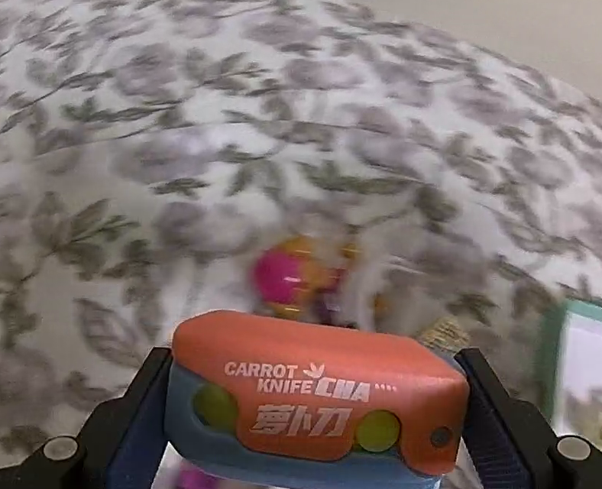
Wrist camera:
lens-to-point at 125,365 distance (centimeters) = 25
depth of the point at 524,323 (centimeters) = 30
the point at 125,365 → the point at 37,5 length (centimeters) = 42
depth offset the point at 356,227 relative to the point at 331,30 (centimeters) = -12
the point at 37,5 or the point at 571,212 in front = point at 571,212
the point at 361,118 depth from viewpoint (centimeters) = 37
